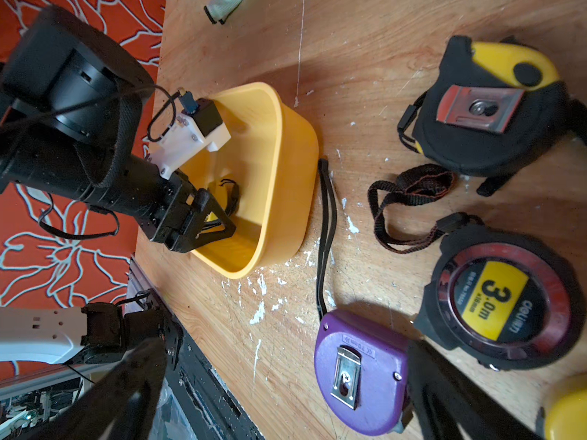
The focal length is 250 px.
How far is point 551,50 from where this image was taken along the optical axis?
0.441 ft

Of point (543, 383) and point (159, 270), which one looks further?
point (159, 270)

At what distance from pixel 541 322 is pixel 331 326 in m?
0.12

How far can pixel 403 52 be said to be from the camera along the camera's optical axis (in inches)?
7.53

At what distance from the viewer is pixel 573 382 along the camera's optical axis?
0.12 meters

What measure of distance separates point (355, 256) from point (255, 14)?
1.109 feet

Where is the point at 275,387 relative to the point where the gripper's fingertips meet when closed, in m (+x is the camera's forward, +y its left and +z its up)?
(0.172, 0.019, -0.119)

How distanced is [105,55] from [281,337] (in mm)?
273

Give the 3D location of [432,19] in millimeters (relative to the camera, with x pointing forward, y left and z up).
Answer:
(177, -101, 136)

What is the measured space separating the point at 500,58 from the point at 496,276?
0.331 ft

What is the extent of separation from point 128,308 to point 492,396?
0.64 meters

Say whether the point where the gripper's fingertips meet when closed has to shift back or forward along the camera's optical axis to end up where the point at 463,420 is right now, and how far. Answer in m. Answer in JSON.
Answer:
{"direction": "back", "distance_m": 0.028}

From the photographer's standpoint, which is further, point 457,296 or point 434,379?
point 457,296

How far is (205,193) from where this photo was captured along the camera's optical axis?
9.83 inches

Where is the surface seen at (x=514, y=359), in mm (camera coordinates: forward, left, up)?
(114, -99, -58)

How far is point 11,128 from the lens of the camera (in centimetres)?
15.8

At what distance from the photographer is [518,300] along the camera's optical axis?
112mm

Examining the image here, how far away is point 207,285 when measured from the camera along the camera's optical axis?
387mm

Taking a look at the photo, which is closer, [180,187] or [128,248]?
[180,187]

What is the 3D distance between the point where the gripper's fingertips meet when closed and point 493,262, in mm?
103

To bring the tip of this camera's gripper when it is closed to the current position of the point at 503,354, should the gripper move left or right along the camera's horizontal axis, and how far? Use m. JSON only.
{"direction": "right", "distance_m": 0.097}

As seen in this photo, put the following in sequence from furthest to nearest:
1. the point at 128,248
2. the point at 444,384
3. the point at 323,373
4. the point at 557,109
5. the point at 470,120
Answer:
the point at 128,248
the point at 323,373
the point at 470,120
the point at 557,109
the point at 444,384

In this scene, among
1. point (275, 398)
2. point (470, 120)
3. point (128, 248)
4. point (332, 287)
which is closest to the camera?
point (470, 120)

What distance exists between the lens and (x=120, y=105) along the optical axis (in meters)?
0.17

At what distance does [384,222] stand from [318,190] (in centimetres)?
7.6

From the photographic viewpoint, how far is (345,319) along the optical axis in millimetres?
191

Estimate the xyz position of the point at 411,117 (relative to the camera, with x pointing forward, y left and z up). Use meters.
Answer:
(0.167, -0.080, 0.065)
